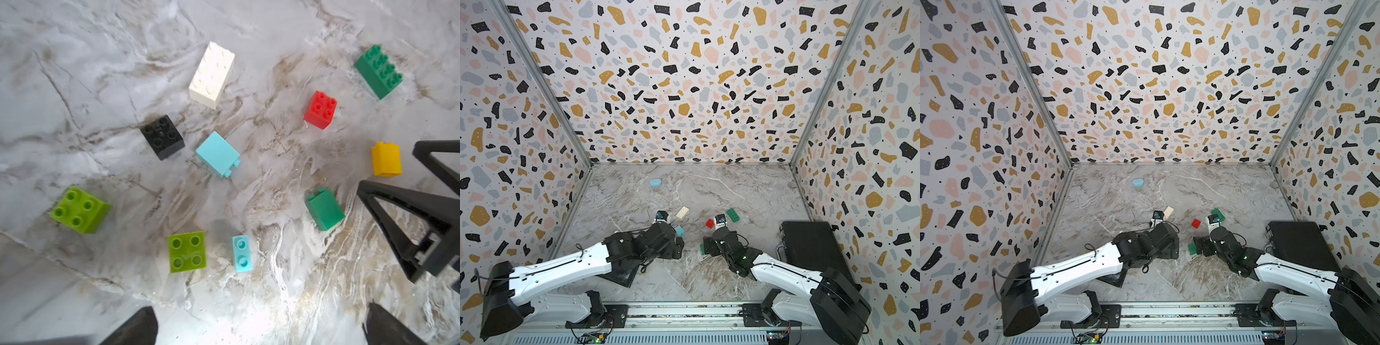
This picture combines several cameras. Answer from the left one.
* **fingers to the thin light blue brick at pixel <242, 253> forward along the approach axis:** 0.096 m.
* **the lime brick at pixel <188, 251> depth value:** 0.193 m.
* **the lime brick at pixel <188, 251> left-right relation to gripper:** Left.
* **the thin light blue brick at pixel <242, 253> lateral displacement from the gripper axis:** 0.017 m left.
